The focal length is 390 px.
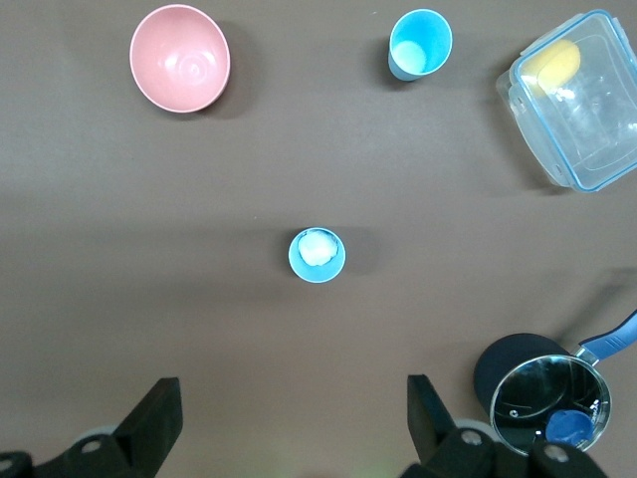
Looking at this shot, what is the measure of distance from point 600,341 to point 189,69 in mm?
705

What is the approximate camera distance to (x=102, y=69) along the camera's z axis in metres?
0.561

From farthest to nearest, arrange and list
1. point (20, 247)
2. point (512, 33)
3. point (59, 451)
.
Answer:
1. point (59, 451)
2. point (20, 247)
3. point (512, 33)

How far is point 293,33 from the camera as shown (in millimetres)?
542

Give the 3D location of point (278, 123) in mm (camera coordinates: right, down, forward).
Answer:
(-63, -172, 568)

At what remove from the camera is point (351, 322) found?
2.043 feet

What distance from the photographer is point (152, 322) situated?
0.632 m

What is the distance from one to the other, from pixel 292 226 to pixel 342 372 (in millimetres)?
258

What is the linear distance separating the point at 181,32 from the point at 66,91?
0.200 m

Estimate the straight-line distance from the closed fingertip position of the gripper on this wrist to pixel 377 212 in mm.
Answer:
447

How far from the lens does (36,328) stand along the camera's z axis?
641 mm

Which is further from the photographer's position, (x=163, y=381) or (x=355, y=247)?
(x=355, y=247)

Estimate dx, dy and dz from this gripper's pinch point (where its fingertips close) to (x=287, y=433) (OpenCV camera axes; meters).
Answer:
(-0.048, 0.274, 0.498)

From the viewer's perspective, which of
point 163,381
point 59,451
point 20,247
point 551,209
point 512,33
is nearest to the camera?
point 163,381

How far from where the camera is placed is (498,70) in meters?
0.542

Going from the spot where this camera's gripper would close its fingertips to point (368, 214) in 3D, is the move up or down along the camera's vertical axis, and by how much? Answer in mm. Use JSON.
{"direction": "up", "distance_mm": 99}

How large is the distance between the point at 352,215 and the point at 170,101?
0.313m

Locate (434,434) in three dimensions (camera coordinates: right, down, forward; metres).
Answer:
(0.034, 0.058, 0.114)

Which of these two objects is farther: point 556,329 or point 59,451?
point 59,451

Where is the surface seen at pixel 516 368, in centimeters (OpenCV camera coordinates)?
(27.5, 18.1, 53.9)

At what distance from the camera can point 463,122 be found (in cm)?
55.7

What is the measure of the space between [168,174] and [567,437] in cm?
69.8

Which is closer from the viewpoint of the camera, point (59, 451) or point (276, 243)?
point (276, 243)

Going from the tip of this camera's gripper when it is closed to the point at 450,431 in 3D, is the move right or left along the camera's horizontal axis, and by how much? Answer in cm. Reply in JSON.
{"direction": "right", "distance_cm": 4.8}

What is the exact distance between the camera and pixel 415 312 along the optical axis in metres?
0.615

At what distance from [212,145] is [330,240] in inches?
8.97

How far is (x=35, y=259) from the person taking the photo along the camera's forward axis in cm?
61.6
